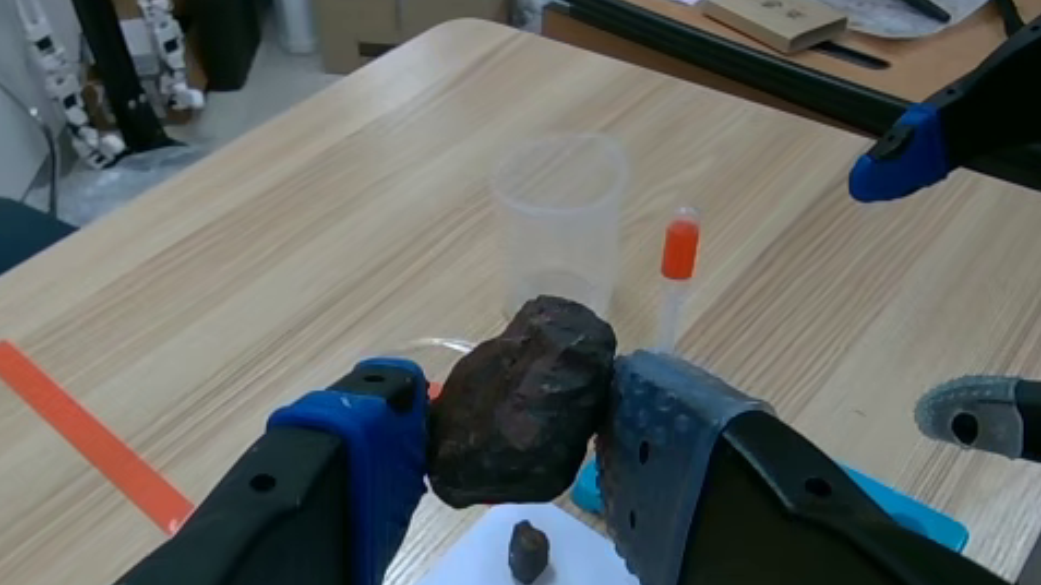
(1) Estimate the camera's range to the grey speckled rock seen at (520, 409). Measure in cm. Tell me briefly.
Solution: Roughly 14.4 cm from the viewpoint.
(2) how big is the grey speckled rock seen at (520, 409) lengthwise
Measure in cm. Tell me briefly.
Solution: Looks like 4.0 cm.
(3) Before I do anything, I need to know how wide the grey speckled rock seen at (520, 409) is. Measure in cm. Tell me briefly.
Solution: Something like 2.6 cm.
